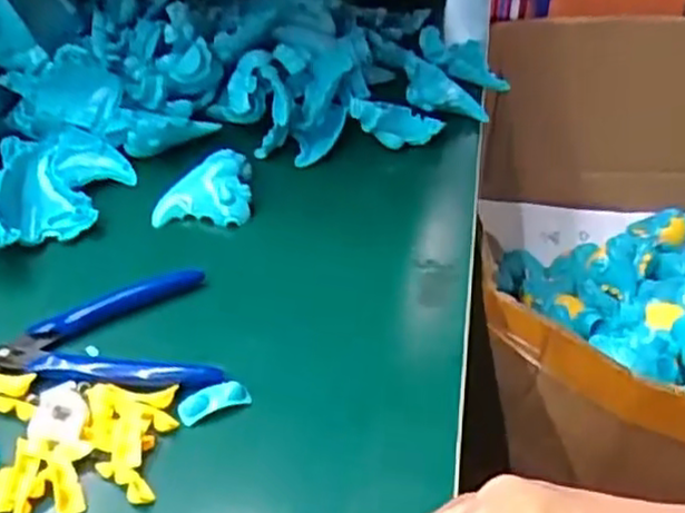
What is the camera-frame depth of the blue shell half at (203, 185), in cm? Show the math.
Edge pixels: (153, 210), (251, 209)
True size across the line of sight ≈ 6.0 cm
Size in pixels = √((251 - 153)² + (210 - 209)²) = 98 px
Focal length ≈ 800 px
Distance = focal length × true size / size in pixels = 800 × 6.0 / 98 = 49.0 cm
